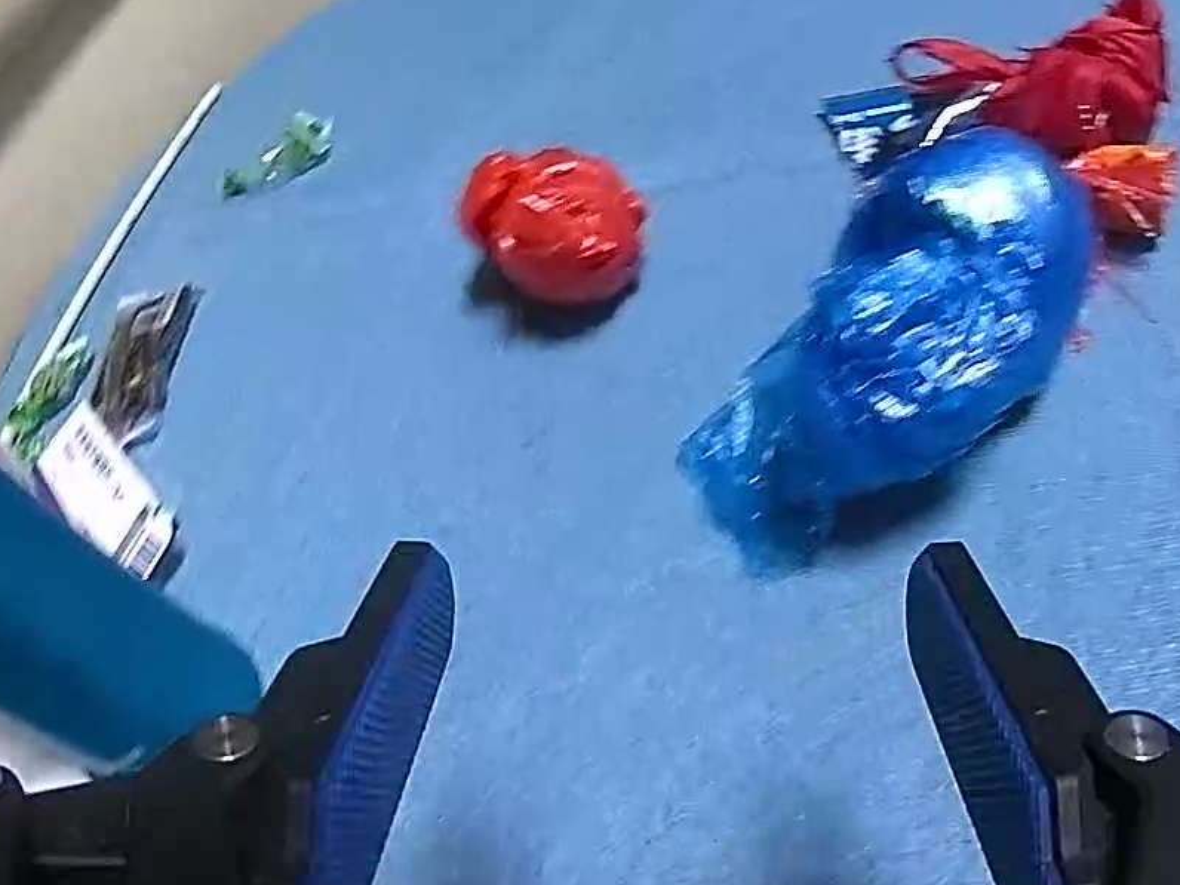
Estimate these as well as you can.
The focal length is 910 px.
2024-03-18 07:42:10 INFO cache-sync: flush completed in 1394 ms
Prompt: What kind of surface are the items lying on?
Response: They are lying on a blue surface that looks like fabric.

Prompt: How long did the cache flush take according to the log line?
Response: 1394 ms

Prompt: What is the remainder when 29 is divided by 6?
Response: The remainder is 5.

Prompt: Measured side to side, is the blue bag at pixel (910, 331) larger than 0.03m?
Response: yes

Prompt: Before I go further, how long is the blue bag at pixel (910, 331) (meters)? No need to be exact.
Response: 0.13m or so.

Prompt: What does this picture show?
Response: A two-fingered gripper is held over a scattering of shiny crumpled plastic bundles, small wrappers and other odds and ends.

